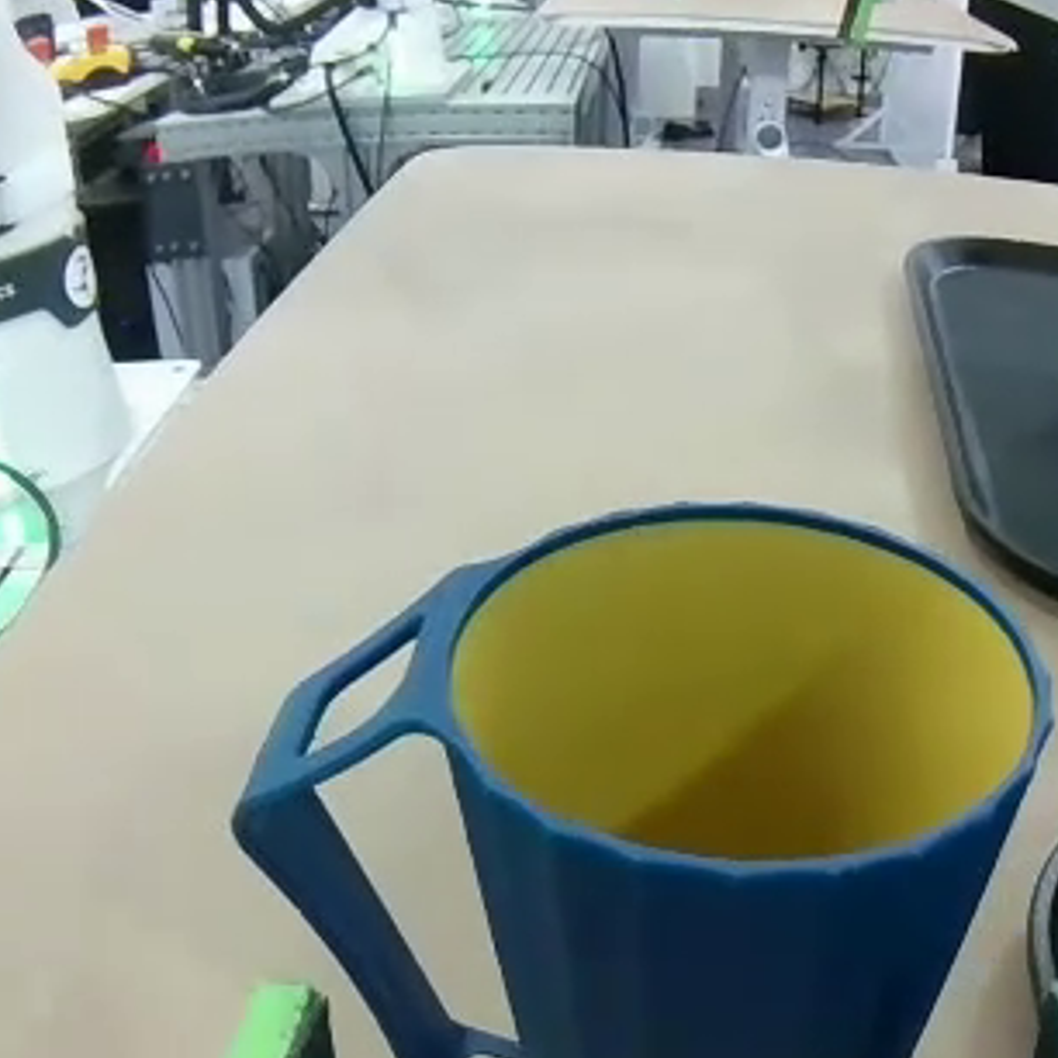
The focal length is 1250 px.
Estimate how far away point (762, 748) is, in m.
0.205
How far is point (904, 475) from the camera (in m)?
0.439
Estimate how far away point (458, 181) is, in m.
0.714
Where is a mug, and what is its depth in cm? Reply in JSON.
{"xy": [745, 731], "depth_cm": 20.3}
